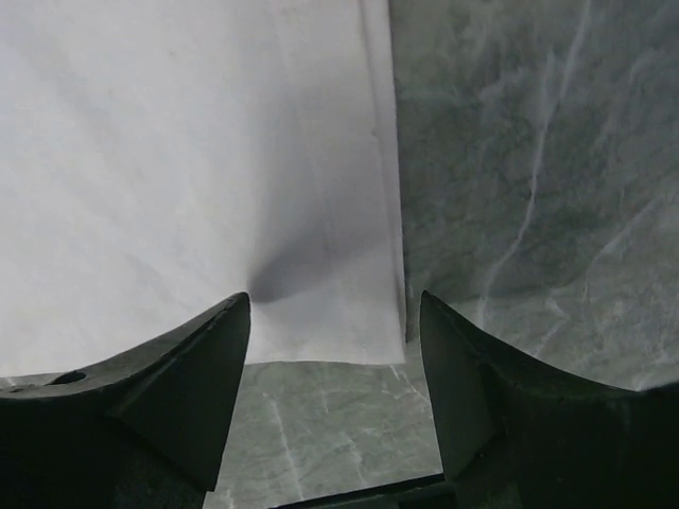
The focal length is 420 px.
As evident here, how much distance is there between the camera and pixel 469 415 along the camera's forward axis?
0.287 feet

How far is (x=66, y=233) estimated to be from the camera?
0.483 ft

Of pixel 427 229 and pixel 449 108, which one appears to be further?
pixel 427 229

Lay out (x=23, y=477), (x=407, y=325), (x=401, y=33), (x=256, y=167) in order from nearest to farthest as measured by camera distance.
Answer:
1. (x=23, y=477)
2. (x=401, y=33)
3. (x=256, y=167)
4. (x=407, y=325)

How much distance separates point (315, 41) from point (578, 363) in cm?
15.3

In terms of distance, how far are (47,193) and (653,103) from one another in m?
0.19

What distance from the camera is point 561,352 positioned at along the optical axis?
0.16 m

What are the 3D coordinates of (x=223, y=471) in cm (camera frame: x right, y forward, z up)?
(-6.9, 23.0, -12.2)

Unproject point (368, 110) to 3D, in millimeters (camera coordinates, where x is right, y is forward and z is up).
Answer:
(6, 117, 40)

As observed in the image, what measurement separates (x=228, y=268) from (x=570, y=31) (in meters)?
0.12

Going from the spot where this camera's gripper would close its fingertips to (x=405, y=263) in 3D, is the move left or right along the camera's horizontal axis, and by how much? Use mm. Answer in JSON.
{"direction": "right", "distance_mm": 25}

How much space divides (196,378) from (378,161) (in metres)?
0.08

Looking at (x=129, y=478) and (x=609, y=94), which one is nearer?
(x=129, y=478)

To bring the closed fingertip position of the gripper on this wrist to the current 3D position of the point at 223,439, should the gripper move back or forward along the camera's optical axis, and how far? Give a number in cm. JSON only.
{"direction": "back", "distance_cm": 2.9}

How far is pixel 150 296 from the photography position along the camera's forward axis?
0.16m

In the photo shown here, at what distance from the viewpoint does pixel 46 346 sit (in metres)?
0.18

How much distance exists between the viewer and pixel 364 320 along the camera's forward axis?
161mm

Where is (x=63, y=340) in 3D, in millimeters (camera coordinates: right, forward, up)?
(-123, 179, -38)

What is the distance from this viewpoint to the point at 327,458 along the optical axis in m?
0.22

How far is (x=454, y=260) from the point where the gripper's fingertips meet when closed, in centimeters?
4.5

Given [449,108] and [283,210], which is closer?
[449,108]

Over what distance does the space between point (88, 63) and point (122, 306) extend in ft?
0.30

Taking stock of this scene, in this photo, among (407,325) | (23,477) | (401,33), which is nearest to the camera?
(23,477)

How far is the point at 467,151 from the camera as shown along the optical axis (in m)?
0.12

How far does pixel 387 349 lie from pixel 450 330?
0.215 feet

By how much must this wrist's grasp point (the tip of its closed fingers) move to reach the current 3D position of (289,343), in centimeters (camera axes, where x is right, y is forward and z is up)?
(-1.9, 2.1, -1.8)

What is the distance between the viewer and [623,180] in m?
0.12
